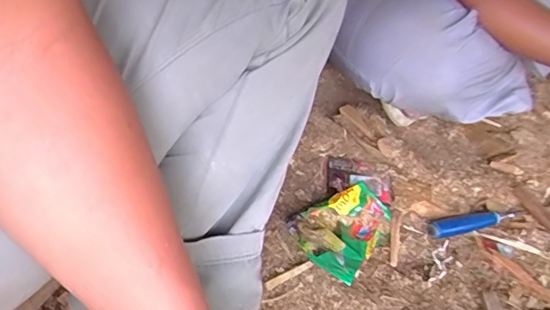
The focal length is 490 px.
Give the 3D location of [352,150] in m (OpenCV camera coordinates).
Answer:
(0.120, -0.007, 0.764)

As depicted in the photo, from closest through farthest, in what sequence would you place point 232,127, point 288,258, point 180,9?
point 180,9, point 232,127, point 288,258

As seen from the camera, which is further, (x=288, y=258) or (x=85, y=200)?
(x=288, y=258)

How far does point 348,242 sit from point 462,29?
33.5cm

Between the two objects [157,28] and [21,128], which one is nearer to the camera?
[21,128]

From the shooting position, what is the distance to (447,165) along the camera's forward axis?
78.0 centimetres

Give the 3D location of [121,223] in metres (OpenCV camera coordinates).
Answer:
(-0.079, 0.035, 0.252)

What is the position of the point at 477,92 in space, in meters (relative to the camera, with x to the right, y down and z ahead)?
(0.320, -0.098, 0.786)

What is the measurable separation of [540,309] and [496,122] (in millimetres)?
385

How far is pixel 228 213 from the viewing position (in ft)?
1.229

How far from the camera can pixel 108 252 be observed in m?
0.253

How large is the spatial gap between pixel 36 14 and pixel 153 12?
3.71 inches

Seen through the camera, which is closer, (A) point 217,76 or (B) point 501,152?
(A) point 217,76

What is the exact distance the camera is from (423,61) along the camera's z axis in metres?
0.694

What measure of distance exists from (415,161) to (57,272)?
1.909 feet

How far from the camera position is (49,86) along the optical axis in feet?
0.749

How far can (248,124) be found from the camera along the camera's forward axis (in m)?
0.352

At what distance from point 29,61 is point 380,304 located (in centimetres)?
47.7

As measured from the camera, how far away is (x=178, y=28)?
11.82 inches

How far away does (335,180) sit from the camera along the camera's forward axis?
0.719 meters

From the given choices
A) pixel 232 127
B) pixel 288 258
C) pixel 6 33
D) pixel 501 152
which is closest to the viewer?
pixel 6 33

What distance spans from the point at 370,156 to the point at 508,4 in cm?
29.0

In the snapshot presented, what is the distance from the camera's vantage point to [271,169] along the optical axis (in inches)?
15.30
